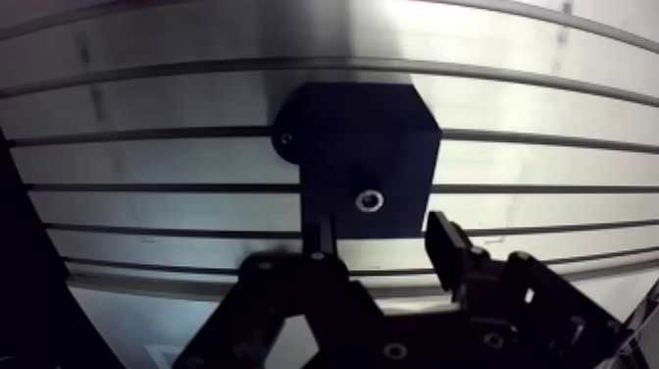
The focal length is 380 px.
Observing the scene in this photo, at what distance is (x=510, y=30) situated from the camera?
21.5 centimetres

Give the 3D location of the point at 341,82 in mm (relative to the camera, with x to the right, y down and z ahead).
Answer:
(17, -69, 241)

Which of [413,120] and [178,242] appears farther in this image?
[178,242]

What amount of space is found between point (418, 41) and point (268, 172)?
0.474ft

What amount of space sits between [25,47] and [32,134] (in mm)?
80

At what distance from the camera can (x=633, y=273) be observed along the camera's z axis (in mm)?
362

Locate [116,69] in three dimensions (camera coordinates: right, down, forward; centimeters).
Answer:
(-14.1, -8.5, 23.1)

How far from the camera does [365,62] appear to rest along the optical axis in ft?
0.780

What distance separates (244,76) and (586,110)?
0.887 ft

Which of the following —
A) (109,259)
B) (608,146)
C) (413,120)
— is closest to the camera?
(413,120)

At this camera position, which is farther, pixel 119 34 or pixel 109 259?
pixel 109 259

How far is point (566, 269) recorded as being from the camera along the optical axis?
1.183 feet

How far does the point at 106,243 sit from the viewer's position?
0.335 metres

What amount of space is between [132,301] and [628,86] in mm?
531

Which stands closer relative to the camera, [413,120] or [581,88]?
[413,120]

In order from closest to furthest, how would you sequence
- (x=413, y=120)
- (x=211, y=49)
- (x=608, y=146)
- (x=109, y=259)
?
1. (x=413, y=120)
2. (x=211, y=49)
3. (x=608, y=146)
4. (x=109, y=259)

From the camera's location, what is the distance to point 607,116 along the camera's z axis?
247mm

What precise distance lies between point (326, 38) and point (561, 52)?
174mm

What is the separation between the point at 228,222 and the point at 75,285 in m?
0.225

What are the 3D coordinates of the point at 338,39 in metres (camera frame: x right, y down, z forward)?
(0.015, -0.094, 0.225)

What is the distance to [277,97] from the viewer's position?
249 mm

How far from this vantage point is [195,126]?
260 millimetres

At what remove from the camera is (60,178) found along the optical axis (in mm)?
286
